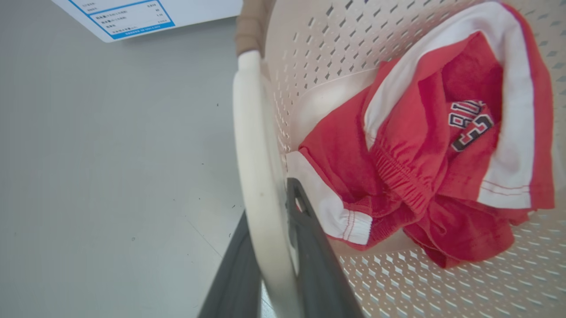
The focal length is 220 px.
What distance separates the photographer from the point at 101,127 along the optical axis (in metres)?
0.243

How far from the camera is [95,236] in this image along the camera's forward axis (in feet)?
0.796

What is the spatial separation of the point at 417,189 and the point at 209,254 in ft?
0.721

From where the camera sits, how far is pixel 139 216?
0.244 m

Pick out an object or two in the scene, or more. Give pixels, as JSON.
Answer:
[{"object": "white handle", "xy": [257, 154]}]

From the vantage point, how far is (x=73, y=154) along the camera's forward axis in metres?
0.242

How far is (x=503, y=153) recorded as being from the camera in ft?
0.462

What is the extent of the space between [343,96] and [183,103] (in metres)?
0.173

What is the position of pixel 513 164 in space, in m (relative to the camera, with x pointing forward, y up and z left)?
(0.137, -0.007, -0.155)

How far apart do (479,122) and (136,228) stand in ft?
1.110

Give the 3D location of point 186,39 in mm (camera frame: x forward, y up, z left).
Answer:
(243, 131, 107)

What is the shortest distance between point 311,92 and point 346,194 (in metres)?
0.092

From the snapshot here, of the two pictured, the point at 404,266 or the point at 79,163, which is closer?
the point at 404,266

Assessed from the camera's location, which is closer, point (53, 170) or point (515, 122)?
point (515, 122)

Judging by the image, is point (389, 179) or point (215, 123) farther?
point (215, 123)

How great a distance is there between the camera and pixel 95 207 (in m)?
0.243

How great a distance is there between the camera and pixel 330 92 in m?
0.194

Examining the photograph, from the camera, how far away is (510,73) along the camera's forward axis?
0.447 ft
